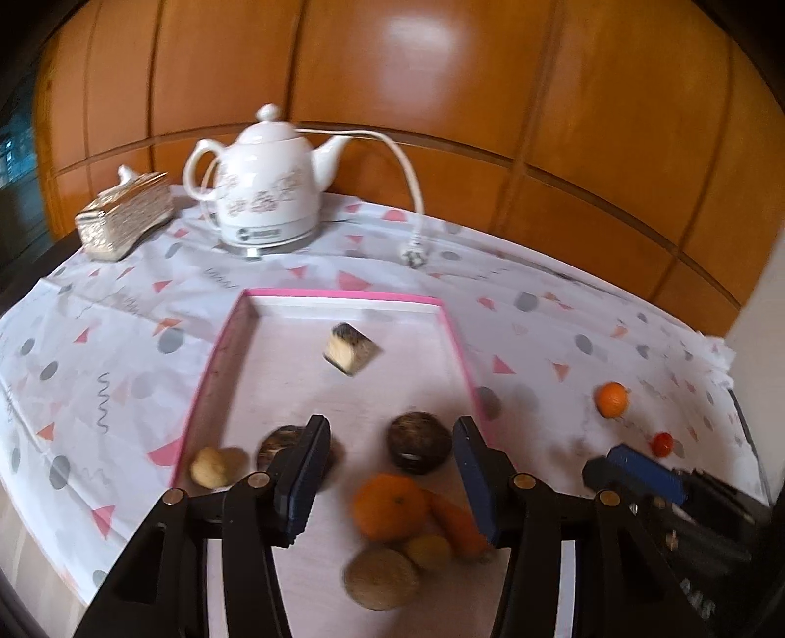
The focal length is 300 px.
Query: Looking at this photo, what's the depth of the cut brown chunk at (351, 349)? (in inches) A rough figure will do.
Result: approximately 9 inches
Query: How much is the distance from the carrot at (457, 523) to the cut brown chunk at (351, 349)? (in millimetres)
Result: approximately 140 millimetres
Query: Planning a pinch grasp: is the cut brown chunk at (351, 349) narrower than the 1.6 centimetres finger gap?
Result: no
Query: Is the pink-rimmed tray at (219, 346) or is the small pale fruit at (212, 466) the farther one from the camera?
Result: the pink-rimmed tray
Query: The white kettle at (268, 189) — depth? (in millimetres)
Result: approximately 297 millimetres
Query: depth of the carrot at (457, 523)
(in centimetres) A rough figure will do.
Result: approximately 14 centimetres
